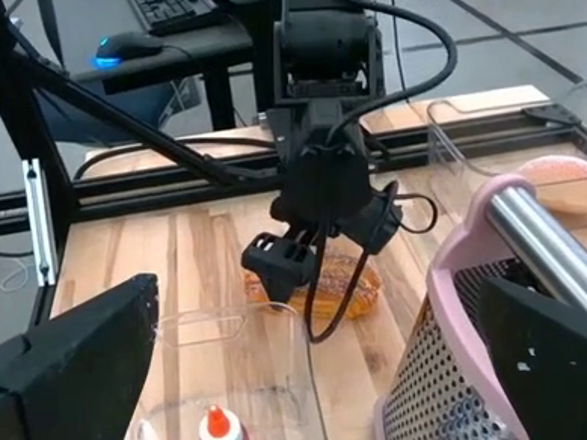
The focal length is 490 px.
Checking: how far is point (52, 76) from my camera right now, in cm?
52.6 cm
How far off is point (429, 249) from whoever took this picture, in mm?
586 mm
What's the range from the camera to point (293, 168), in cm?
33.7 cm
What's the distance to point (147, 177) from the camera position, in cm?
69.1 cm
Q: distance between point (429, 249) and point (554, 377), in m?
0.515 m
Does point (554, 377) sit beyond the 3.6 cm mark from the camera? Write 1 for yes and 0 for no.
1
